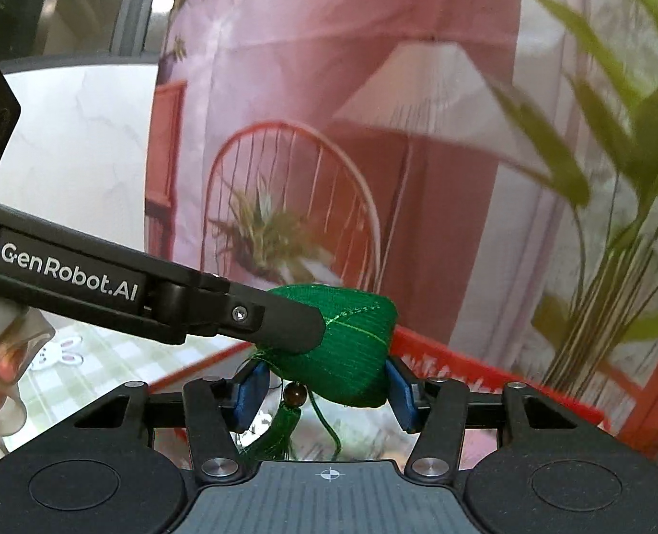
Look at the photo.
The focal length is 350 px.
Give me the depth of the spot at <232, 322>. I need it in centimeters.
11.0 centimeters

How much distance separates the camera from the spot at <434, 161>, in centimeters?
40.1 centimeters

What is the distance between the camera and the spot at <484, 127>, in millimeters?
359 millimeters

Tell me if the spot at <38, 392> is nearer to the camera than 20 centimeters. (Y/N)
N

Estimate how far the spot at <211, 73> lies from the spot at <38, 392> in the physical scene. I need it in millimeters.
650 millimeters

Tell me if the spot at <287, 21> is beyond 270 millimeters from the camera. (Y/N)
Y

